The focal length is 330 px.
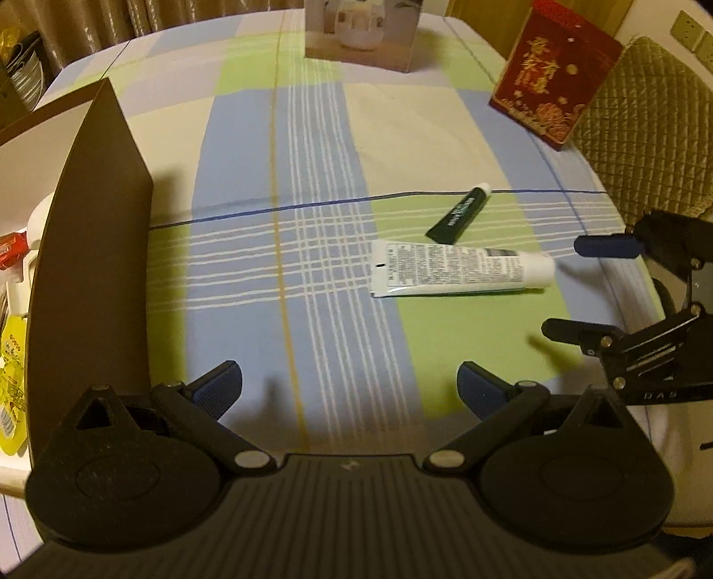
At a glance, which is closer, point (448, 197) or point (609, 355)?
point (609, 355)

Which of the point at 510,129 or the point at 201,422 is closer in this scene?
the point at 201,422

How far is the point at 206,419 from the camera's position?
7.6 centimetres

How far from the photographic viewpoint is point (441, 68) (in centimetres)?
37.8

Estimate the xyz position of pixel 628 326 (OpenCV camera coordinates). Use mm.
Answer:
(275, 41, 242)

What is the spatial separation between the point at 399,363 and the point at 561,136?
335 mm

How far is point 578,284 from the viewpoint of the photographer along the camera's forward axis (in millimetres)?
254

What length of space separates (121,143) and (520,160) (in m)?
0.377

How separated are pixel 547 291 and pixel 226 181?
0.289 m

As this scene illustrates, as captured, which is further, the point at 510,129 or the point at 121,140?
the point at 510,129

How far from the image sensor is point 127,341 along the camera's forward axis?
169 mm

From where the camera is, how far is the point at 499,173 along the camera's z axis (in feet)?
0.982

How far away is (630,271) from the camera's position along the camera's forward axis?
0.272m

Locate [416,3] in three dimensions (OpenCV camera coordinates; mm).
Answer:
(72, -313, 265)

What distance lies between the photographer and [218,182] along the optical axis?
10.19 inches

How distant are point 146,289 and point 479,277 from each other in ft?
0.799

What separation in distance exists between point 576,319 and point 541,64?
274mm

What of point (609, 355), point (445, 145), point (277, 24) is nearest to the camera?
point (609, 355)

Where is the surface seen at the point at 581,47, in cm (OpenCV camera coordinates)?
(23.7, -24.4, 21.1)

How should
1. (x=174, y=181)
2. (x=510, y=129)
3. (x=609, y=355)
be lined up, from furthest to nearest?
1. (x=510, y=129)
2. (x=174, y=181)
3. (x=609, y=355)

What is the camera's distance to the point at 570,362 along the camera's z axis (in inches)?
8.76

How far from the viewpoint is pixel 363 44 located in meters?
0.329

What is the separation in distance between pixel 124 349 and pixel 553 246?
35.1 cm
